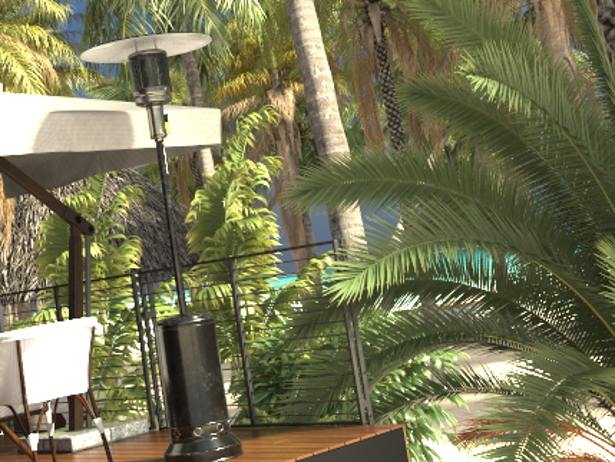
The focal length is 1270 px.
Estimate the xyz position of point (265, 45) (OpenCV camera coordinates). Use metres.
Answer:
(-0.79, -3.54, 24.04)

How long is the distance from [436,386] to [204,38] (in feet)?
9.64

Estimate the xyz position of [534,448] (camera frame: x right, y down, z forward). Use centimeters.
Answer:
(110, 104, 636)

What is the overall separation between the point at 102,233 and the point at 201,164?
14529 mm

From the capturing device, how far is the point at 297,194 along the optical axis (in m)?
8.44

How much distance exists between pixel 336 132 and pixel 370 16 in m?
9.34

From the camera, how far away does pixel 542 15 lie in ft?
70.9

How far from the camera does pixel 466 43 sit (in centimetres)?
808

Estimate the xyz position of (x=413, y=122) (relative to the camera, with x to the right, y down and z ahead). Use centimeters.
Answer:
(209, -213, 2499)

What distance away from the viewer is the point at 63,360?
21.8 ft

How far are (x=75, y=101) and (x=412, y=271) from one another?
271 centimetres

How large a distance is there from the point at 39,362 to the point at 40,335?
0.48 feet

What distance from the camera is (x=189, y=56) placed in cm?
3224

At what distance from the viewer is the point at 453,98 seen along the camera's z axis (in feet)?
30.4

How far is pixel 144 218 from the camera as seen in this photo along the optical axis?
25834 mm

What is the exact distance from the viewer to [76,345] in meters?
6.69

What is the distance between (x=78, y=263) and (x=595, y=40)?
12.8 ft

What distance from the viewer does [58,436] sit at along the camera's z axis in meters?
7.78

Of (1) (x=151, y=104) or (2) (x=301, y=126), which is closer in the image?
(1) (x=151, y=104)
